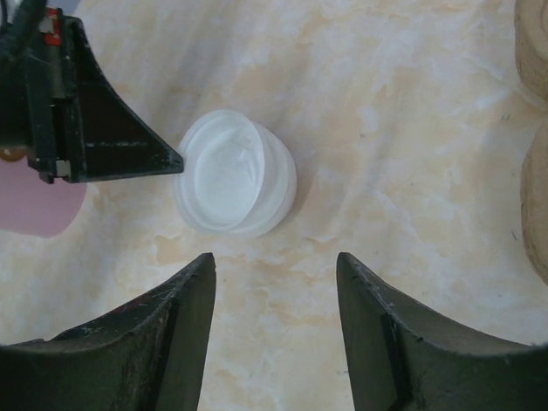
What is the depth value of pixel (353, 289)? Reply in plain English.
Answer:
Depth: 113 mm.
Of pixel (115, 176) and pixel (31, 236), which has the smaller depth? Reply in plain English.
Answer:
Pixel (115, 176) is closer to the camera.
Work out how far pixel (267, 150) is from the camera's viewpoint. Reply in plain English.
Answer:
It's about 268 mm away.
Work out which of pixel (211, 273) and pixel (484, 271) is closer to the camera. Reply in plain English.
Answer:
Pixel (211, 273) is the nearer one.
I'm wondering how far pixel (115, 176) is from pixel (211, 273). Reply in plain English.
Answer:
I get 159 mm.
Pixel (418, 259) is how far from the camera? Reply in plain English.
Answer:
Close to 260 mm.
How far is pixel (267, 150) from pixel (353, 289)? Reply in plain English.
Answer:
It comes to 170 mm.
